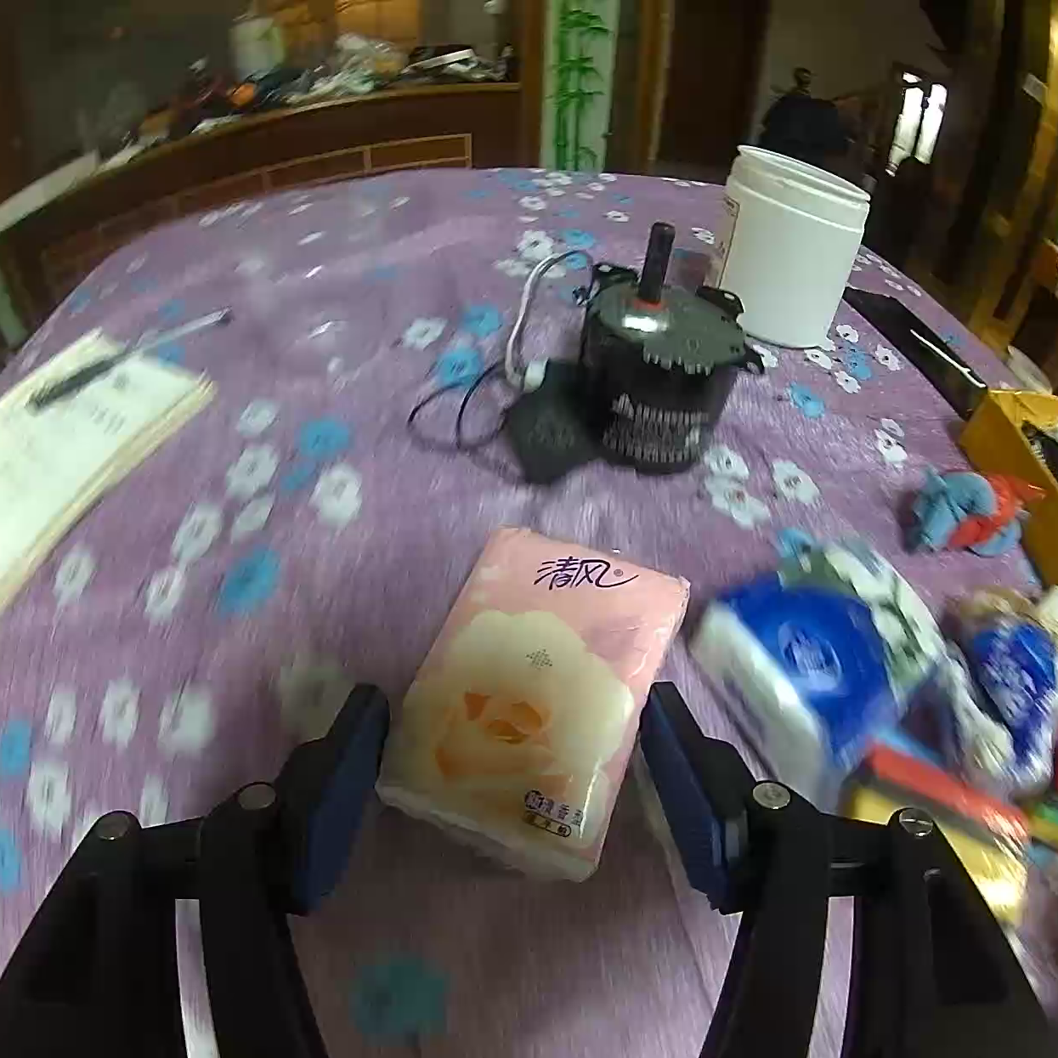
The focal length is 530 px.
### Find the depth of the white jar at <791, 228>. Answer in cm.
The white jar at <791, 228> sits about 20.2cm away.

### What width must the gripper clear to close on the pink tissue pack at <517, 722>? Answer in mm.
The pink tissue pack at <517, 722>: about 45mm.

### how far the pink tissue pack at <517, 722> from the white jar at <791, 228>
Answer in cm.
About 26.7cm, straight-line.

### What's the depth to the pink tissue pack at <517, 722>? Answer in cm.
It's about 9.8cm away.

